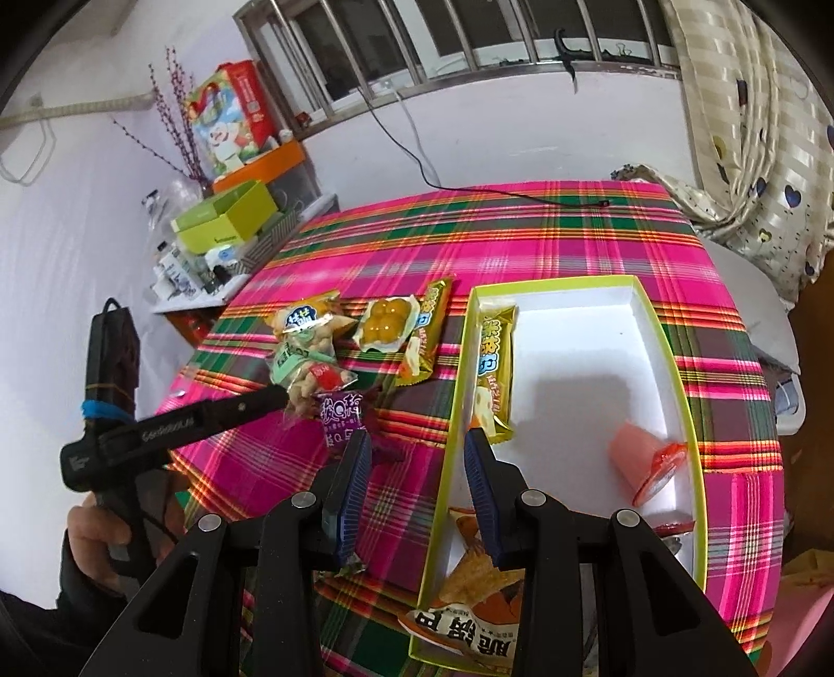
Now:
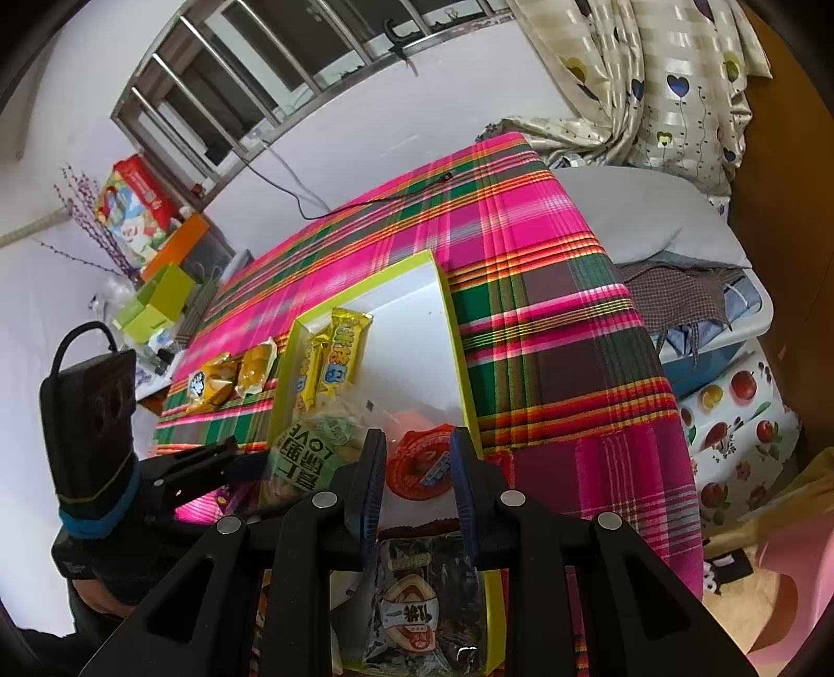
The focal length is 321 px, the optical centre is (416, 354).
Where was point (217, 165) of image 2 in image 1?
[334, 100]
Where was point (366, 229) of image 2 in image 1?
[518, 221]
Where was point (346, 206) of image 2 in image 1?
[482, 189]
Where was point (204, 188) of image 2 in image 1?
[310, 118]
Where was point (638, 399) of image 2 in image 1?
[766, 453]
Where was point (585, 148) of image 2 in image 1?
[699, 219]
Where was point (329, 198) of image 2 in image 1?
[445, 173]
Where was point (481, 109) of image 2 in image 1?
[620, 147]
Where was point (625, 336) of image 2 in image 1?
[761, 405]
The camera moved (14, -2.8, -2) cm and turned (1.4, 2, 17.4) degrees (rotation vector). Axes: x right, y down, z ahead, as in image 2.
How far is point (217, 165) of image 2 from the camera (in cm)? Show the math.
Match in image 1: (334, 100)
Lens distortion: too large to triangulate
Depth ≈ 70.6 cm
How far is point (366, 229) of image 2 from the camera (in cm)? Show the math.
Match in image 1: (518, 221)
Lens distortion: too large to triangulate
Depth ≈ 43.0 cm
